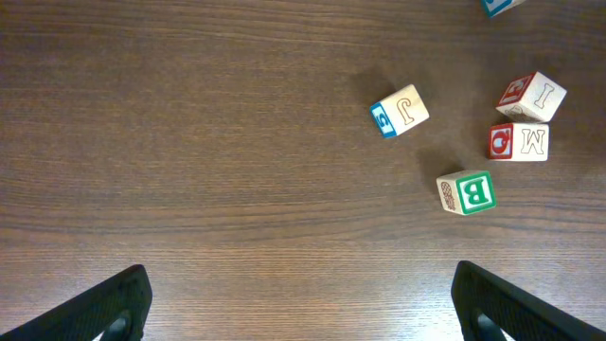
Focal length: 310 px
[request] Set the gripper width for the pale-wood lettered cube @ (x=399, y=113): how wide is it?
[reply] 39 millimetres
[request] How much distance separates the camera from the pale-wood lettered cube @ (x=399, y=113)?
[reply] 238 millimetres
